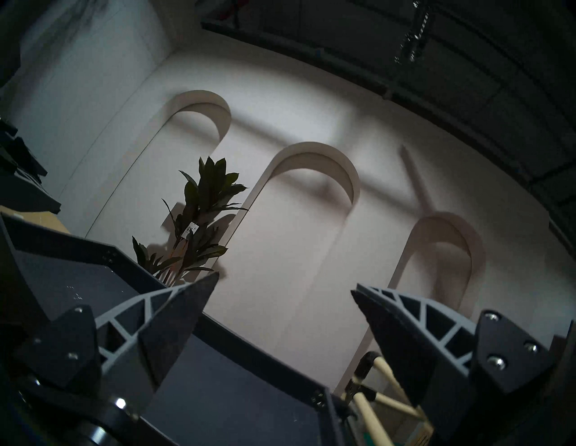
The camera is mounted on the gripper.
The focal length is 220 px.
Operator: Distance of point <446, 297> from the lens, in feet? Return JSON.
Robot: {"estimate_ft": 6.1}
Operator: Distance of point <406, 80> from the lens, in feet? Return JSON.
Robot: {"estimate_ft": 10.6}
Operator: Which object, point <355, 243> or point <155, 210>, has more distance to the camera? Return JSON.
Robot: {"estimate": "point <155, 210>"}
